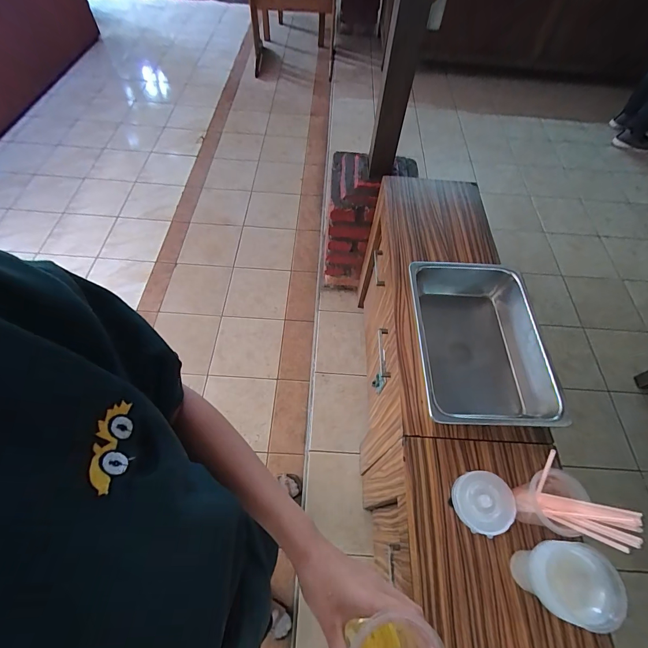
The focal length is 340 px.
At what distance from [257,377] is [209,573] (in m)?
1.187

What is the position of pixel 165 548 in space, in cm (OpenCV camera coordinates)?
(-10.0, 14.2, 21.2)

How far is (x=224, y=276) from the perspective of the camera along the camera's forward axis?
63.18 inches

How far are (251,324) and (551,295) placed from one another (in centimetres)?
138.0

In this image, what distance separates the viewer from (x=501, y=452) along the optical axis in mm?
654

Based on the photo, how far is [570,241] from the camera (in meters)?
1.747

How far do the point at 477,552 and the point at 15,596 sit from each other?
62.6 centimetres

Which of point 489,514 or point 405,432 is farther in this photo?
point 405,432

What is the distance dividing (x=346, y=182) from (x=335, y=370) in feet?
2.272

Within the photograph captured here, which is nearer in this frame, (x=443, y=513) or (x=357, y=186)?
(x=443, y=513)

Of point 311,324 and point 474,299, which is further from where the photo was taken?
point 311,324

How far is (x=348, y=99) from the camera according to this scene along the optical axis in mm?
2231

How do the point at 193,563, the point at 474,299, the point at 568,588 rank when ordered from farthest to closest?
the point at 474,299
the point at 568,588
the point at 193,563

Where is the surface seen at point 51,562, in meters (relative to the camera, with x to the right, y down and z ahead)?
(-0.131, 0.115, 0.162)

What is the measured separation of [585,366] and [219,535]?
1.588m

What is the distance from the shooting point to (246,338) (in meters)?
1.481

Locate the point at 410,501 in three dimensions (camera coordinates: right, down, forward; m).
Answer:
(0.156, 0.318, 0.605)

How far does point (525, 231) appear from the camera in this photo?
5.610ft

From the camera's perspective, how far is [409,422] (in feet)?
2.183

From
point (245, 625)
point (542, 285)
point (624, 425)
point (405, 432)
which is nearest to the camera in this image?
point (245, 625)

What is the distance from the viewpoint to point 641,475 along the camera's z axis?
3.850 feet

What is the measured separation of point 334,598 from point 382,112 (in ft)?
4.125

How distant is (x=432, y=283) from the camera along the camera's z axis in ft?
2.629
